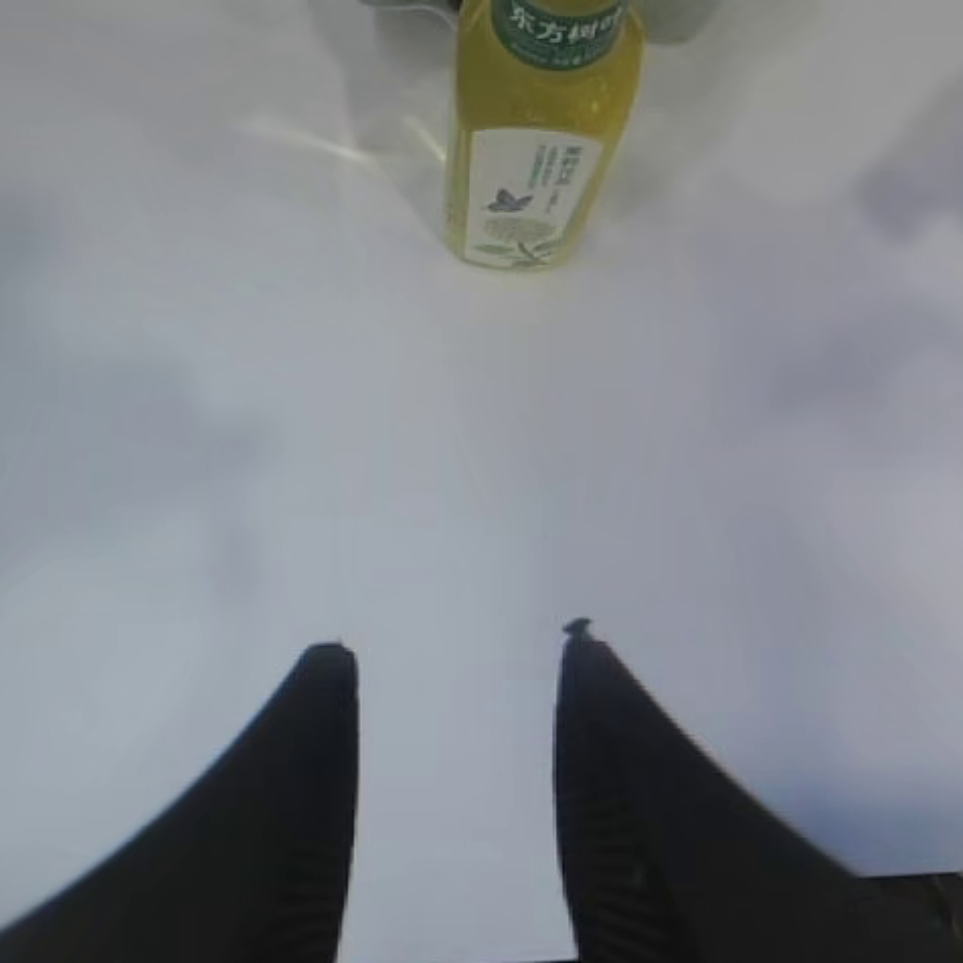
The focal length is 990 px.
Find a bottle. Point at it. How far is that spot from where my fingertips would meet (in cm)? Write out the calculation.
Where the fingertips would meet: pixel (456, 715), depth ≈ 12.0 cm
Bottle: pixel (539, 132), depth ≈ 32.6 cm
Forward = object depth - fingertip depth = 32.6 - 12.0 = 20.6 cm
Right of the fingertips ≈ 3.1 cm
Down from the fingertips ≈ -13.6 cm
Total distance = sqrt(forward^2 + right^2 + down^2) = sqrt(20.6^2 + 3.1^2 + (-13.6)^2) = 24.9 cm
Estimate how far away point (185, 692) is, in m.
0.41
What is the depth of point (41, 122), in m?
0.46
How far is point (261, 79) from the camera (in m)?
0.46
